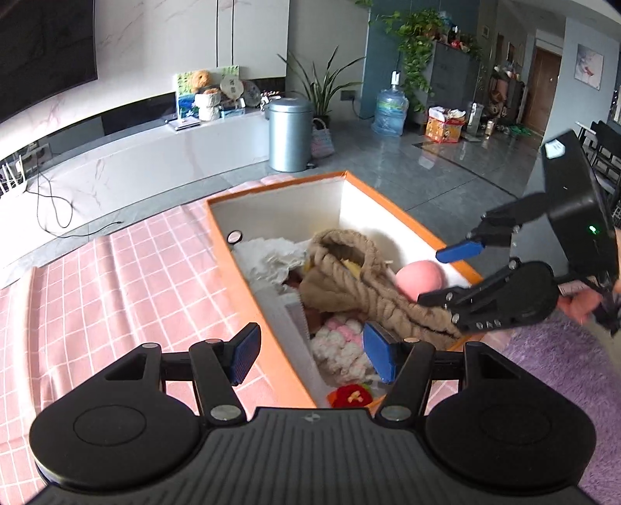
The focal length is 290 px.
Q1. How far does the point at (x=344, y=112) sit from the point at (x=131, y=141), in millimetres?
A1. A straight line from the point at (x=131, y=141) to the point at (x=344, y=112) would be 1639 millimetres long.

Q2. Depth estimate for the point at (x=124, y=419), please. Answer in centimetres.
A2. The camera is separated from the point at (x=124, y=419) by 5.0 centimetres.

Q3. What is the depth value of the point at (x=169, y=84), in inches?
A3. The point at (x=169, y=84) lies at roughly 49.1 inches from the camera.

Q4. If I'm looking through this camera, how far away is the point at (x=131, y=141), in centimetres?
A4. The point at (x=131, y=141) has a depth from the camera of 119.1 centimetres.

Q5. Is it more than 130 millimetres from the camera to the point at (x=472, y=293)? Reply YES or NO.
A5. YES

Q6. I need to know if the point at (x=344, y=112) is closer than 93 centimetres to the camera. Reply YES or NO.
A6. NO

